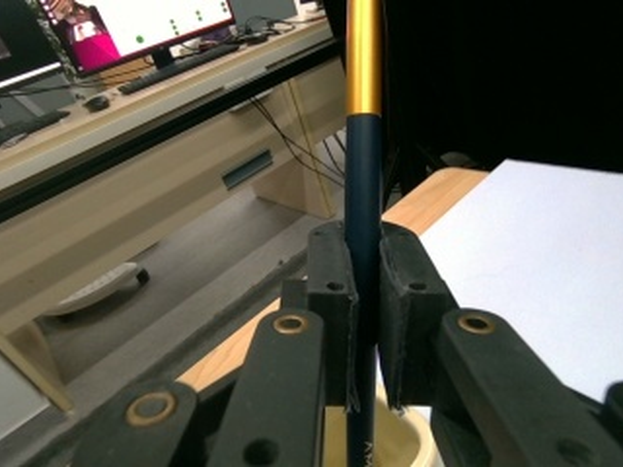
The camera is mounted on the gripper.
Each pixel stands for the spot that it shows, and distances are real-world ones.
the spot at pixel (x=261, y=183) / the spot at pixel (x=37, y=395) distance: 123 centimeters
distance between the spot at pixel (x=329, y=216) and the spot at pixel (x=575, y=119): 95 centimeters
depth of the spot at pixel (x=232, y=141): 143 centimeters
camera range to the spot at pixel (x=37, y=395): 124 centimeters
the spot at pixel (x=30, y=246) depth value: 115 centimeters
3D dist the spot at pixel (x=440, y=378) to the spot at pixel (x=232, y=141): 143 centimeters
distance camera to the spot at pixel (x=440, y=378): 7 centimeters
farther of the spot at pixel (x=329, y=216) and the spot at pixel (x=575, y=119): the spot at pixel (x=329, y=216)
